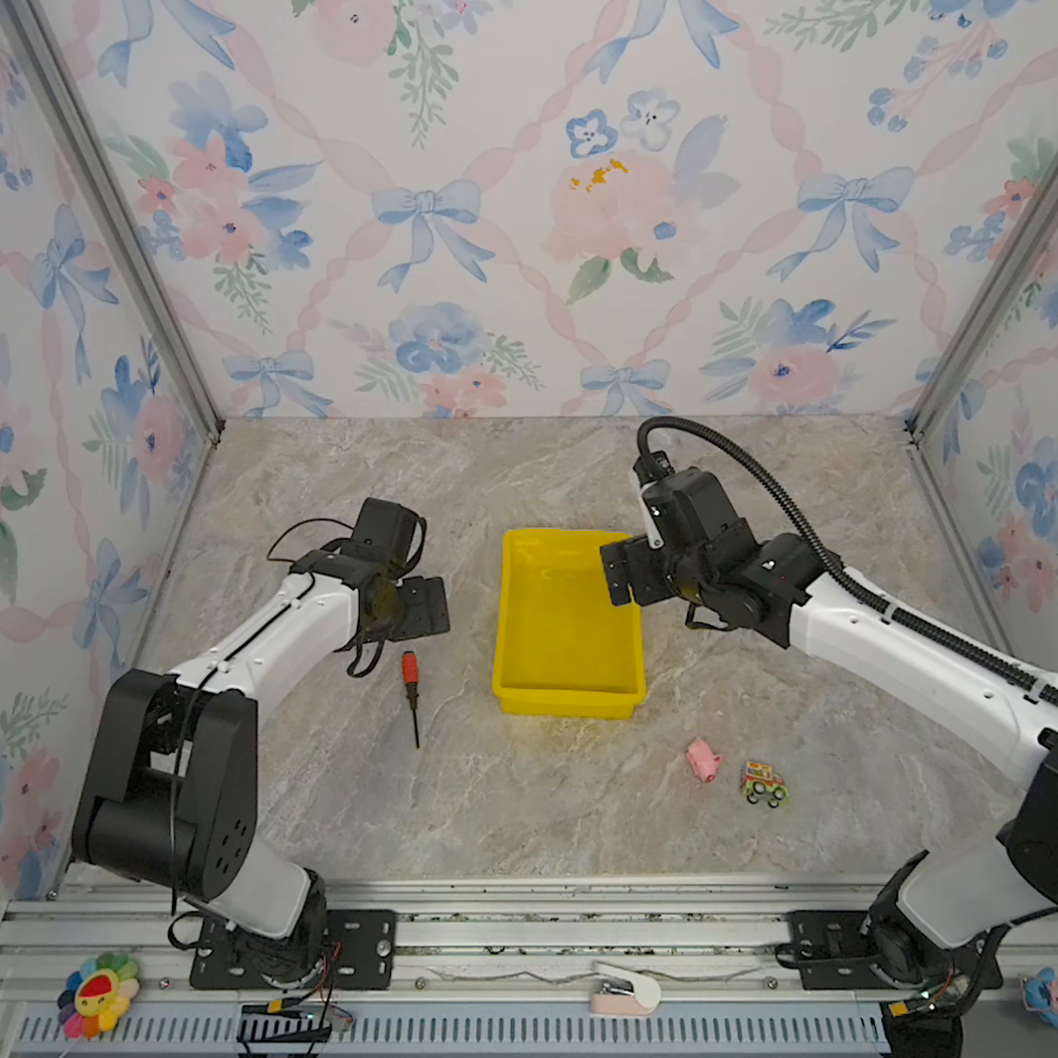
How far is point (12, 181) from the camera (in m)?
0.79
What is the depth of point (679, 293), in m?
1.07
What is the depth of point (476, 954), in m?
0.77
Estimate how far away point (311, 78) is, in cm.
85.2
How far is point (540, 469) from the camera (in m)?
1.16
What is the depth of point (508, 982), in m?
0.74
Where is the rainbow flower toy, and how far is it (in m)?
(101, 990), 0.723 m
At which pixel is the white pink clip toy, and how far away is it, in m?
(618, 992), 0.715 m
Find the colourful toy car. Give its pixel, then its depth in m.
(758, 782), 0.840 m
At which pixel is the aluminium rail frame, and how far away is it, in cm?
(482, 968), 75.4 cm
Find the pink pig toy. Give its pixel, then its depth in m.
(700, 756), 0.860 m
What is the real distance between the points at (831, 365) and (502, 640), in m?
0.69
